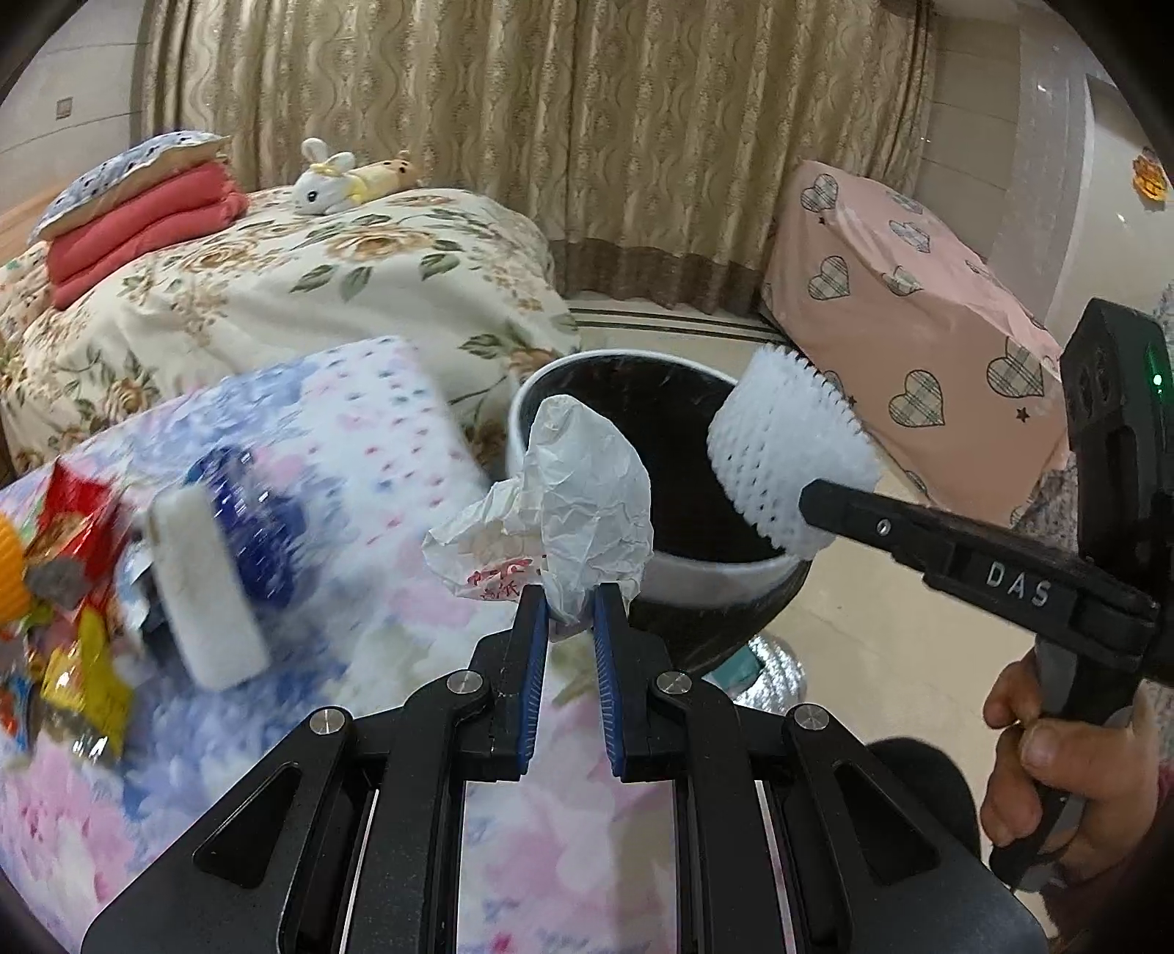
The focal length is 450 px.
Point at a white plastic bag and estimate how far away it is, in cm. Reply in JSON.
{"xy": [569, 525], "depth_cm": 11.3}
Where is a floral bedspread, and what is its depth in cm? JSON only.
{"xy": [569, 853], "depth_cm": 12.5}
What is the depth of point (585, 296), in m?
1.792
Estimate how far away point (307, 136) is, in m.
1.118
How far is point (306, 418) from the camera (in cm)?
29.2
